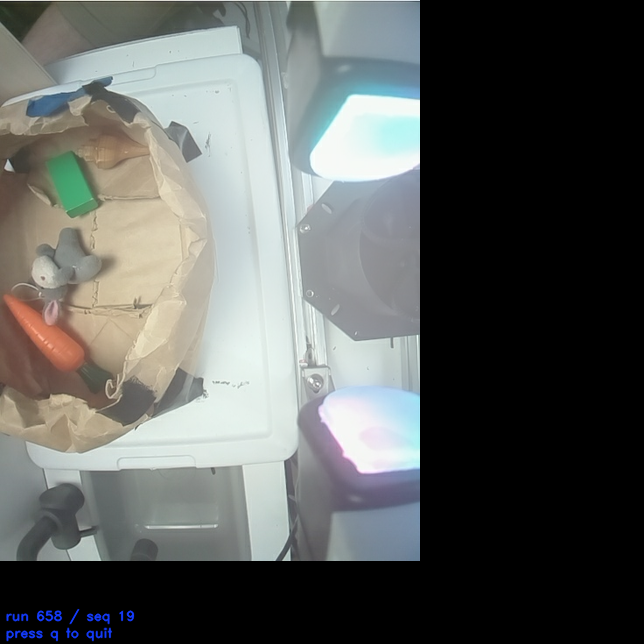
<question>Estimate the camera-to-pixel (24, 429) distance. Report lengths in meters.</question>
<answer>About 0.183 m.</answer>
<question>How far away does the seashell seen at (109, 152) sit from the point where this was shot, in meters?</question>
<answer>About 0.262 m.</answer>
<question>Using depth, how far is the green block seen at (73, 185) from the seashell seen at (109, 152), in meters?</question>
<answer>About 0.047 m.</answer>
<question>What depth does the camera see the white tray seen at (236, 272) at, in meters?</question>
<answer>About 0.279 m.</answer>
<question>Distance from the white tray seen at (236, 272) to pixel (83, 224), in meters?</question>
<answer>About 0.159 m.</answer>
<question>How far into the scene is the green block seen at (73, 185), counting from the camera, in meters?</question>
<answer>About 0.266 m.</answer>
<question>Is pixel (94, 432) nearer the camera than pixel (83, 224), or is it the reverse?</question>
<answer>Pixel (94, 432).</answer>
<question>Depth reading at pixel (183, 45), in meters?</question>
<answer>About 0.279 m.</answer>
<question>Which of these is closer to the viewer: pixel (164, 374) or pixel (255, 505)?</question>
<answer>Pixel (164, 374).</answer>
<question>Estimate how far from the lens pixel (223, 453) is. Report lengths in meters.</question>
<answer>About 0.284 m.</answer>
